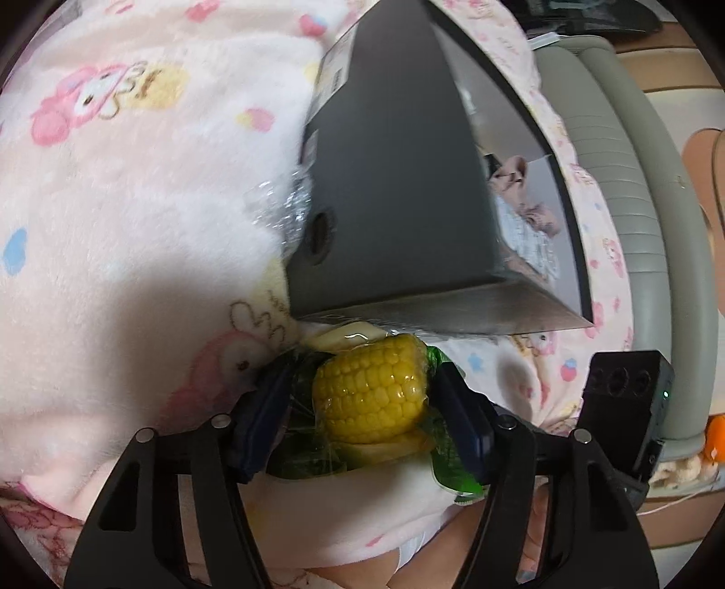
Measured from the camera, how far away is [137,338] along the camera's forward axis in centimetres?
6.8

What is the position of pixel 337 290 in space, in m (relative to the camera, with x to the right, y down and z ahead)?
(-0.008, -0.002, 0.102)

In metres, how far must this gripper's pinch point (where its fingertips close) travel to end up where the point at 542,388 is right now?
0.278

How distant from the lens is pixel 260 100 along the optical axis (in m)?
0.124

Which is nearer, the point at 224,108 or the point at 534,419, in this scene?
the point at 224,108

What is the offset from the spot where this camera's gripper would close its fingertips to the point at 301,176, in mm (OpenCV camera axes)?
(-30, -94, 0)

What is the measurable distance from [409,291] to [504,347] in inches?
9.83

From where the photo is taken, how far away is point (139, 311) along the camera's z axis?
70mm

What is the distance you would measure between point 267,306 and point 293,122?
11.3cm

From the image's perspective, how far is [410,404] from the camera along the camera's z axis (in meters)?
0.095

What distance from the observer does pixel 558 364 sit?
295 mm

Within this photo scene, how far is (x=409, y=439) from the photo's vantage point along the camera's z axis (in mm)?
98

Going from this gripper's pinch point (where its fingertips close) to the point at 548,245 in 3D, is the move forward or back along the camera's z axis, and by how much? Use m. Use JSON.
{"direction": "forward", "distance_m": 0.126}

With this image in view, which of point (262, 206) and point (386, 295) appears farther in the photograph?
point (262, 206)

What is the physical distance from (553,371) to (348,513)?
317mm

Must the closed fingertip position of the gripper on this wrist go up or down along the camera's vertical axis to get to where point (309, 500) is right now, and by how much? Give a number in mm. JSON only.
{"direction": "down", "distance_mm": 56}

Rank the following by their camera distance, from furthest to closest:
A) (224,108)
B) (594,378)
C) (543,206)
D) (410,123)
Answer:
(543,206) > (594,378) > (224,108) > (410,123)

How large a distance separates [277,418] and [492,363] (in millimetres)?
224

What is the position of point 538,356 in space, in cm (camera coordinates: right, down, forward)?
(21.7, 7.5, 28.8)

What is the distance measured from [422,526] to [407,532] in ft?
0.070

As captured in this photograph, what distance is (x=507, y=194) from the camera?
222 millimetres

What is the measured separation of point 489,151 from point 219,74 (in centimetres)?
31.8

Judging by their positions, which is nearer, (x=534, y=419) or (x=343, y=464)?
(x=343, y=464)

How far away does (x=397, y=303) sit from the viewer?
89 millimetres

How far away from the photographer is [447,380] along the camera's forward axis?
9.6 cm

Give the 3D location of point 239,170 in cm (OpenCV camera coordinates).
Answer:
(-5.6, -5.7, 11.0)

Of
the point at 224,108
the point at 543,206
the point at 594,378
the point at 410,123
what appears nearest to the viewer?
the point at 410,123
